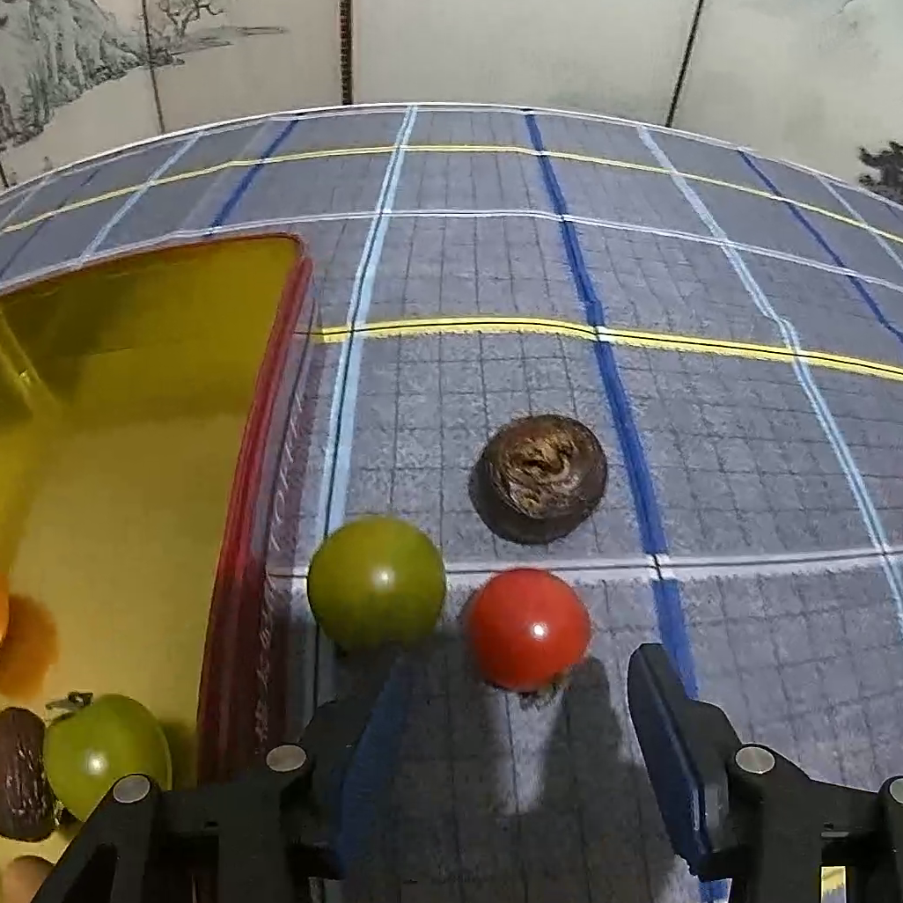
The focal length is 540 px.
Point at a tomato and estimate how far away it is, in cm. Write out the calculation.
Location: (527, 628)
Edges: (479, 670), (572, 588)
Size in pixels = sqrt((572 - 479)^2 + (670 - 588)^2) = 124 px
Physical size ≈ 3.1 cm
Distance = focal length * physical size / size in pixels = 540 * 3.1 / 124 = 13.5 cm
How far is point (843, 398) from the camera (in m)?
0.225
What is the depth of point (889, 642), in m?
0.160
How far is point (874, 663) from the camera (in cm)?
15.6
